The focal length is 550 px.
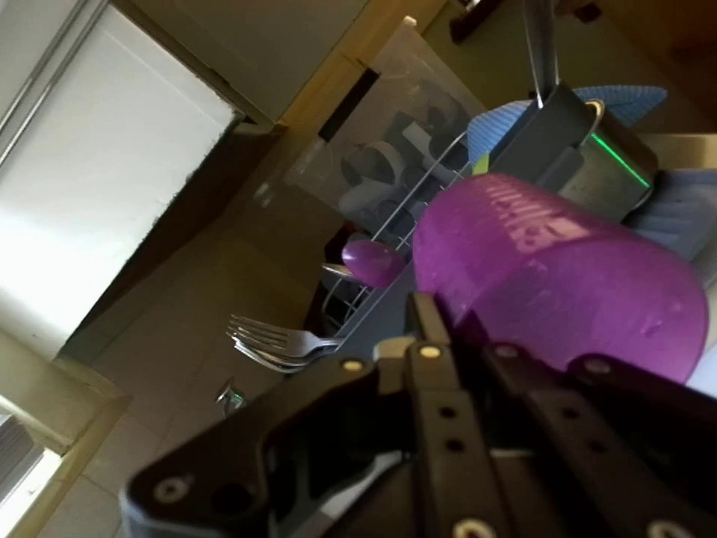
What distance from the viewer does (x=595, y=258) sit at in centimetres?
13.6

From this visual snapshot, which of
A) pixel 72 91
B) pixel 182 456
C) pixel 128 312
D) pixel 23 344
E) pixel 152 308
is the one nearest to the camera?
pixel 182 456

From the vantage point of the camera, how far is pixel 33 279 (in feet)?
1.700

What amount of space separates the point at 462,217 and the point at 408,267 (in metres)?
0.237

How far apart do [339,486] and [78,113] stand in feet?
1.578

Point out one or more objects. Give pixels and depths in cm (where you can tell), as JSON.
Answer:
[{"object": "clear bin", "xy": [390, 141]}, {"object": "dish rack", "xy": [382, 310], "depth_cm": 41.7}, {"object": "pale blue dish", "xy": [632, 105], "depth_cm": 55.2}, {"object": "purple spoon", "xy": [375, 263], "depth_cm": 40.9}]

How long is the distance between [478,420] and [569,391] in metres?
0.023

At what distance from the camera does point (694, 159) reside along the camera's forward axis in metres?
0.484

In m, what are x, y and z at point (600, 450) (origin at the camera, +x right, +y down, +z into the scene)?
(0.038, 0.029, 0.089)

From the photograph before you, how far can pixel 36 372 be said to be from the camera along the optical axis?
1.669 feet

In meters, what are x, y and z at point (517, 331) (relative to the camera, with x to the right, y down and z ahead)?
(0.040, 0.016, 0.141)

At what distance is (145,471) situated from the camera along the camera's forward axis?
0.087m

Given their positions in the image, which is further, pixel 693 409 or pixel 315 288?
pixel 315 288

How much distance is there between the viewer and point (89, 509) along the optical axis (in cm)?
42.4

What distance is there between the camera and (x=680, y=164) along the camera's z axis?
493 millimetres

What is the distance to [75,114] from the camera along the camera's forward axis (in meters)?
0.484

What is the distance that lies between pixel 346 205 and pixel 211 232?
1.537 feet

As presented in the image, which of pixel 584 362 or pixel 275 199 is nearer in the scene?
pixel 584 362
